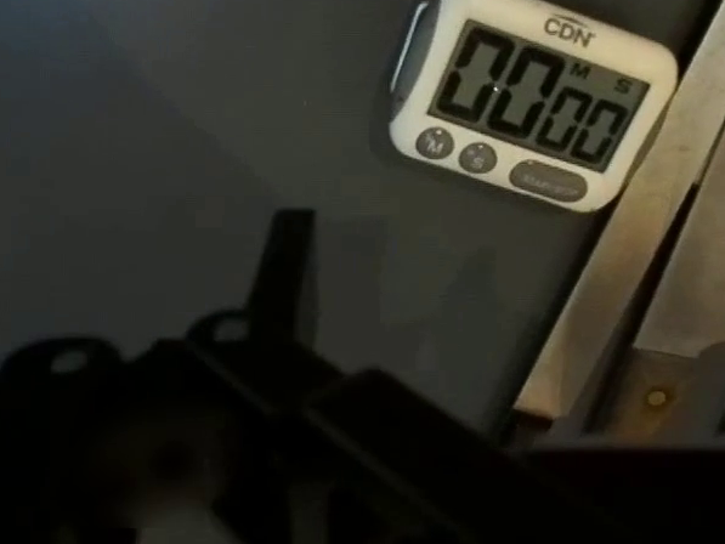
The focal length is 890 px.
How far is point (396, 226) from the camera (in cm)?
32.6
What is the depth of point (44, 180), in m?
0.315
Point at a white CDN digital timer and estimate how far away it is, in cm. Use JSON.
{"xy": [531, 96], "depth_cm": 28.0}
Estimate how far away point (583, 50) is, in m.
0.272
